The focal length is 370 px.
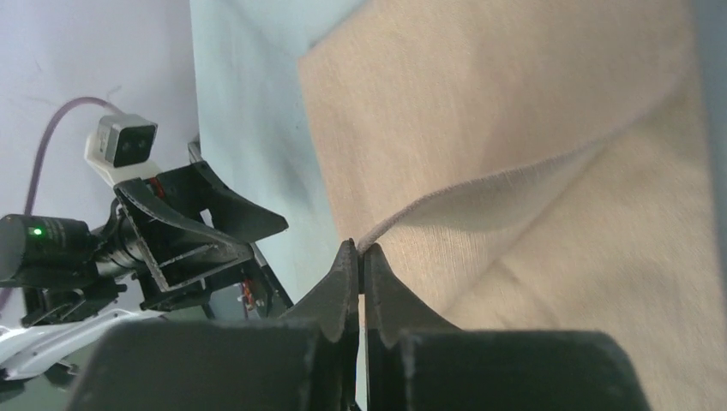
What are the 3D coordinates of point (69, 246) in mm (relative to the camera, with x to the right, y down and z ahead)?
(-267, 36, 328)

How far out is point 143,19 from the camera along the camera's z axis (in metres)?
0.585

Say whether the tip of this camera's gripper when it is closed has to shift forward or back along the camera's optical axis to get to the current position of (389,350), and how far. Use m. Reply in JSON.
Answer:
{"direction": "back", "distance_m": 0.108}

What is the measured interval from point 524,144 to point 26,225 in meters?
0.383

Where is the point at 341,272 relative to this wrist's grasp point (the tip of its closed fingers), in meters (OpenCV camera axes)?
(-0.006, 0.002, -0.043)

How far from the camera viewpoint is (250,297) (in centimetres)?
60.1

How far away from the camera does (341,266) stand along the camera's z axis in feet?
0.366

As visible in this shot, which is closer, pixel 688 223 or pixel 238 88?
pixel 688 223

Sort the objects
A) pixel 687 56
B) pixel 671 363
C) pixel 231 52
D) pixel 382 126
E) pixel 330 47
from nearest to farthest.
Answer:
pixel 687 56, pixel 671 363, pixel 382 126, pixel 330 47, pixel 231 52

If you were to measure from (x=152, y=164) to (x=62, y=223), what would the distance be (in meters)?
0.092

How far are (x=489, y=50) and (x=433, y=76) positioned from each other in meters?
0.039

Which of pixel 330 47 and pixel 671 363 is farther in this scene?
pixel 330 47

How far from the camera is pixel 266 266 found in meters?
0.552

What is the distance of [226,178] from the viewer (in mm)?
608

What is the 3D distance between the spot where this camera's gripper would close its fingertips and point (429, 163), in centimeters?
10.1

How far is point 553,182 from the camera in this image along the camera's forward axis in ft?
0.537

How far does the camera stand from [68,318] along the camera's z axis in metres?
0.382

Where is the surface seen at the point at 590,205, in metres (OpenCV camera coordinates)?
(0.098, 0.000, 0.160)

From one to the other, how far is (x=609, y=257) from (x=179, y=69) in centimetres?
72.4

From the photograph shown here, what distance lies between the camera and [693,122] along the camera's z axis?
0.127 meters

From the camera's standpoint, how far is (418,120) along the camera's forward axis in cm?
23.0

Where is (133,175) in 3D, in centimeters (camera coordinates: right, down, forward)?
(-21.9, -2.9, 34.3)

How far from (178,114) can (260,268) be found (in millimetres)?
375

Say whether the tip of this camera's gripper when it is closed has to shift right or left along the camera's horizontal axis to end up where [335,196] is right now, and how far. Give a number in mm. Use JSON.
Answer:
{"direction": "left", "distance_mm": 25}

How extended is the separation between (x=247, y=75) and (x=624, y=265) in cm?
41.4

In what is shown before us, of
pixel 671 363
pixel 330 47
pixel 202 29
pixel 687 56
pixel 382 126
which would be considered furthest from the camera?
pixel 202 29

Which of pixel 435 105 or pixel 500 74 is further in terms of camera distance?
pixel 435 105
